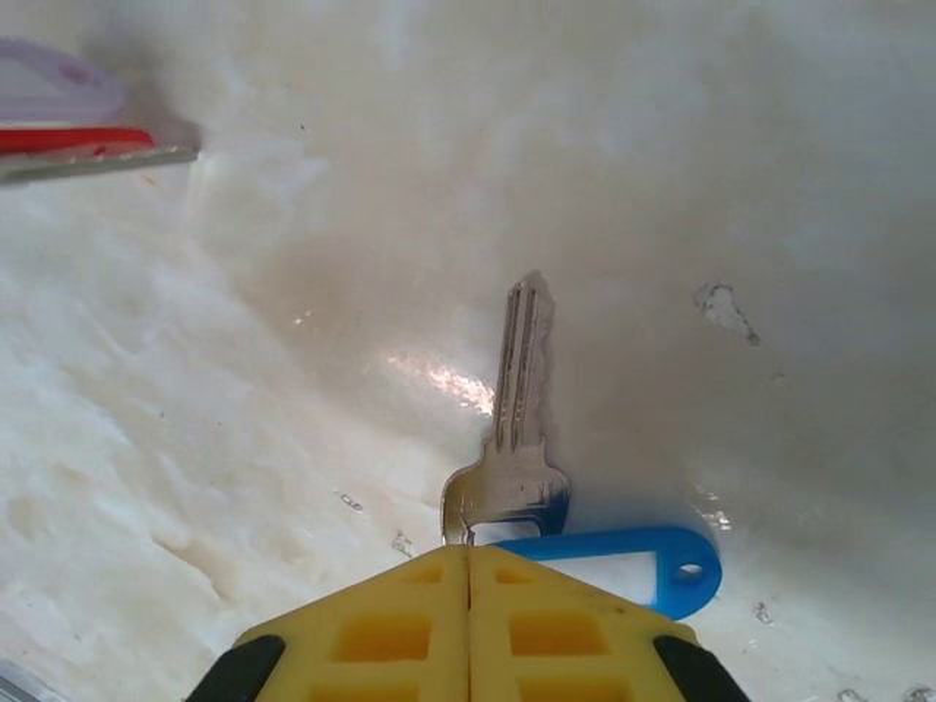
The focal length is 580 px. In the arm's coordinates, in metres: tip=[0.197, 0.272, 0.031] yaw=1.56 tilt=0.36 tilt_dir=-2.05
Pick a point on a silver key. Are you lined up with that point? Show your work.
Silver key: at (512, 486)
Going straight down, the gripper lands at: (506, 507)
Offset right in the picture ~ 0.001 m
Offset up in the picture ~ 0.005 m
Picture right, in the arm's axes = (cos(yaw), sin(yaw)) = (cos(1.56), sin(1.56)) = (0.011, 1.000)
Picture up, in the arm's axes = (-sin(yaw), cos(yaw)) = (-1.000, 0.011)
Move = offset right * picture right + offset up * picture up = 0.001 * (0.011, 1.000) + 0.005 * (-1.000, 0.011) = (-0.005, 0.001) m
New position = tip + move = (0.197, 0.272) + (-0.005, 0.001) = (0.192, 0.273) m
Length of the move = sqrt((-0.005)**2 + 0.001**2) = 0.005 m
Lined up (within 0.02 m)? 0.005 < 0.02, so yes
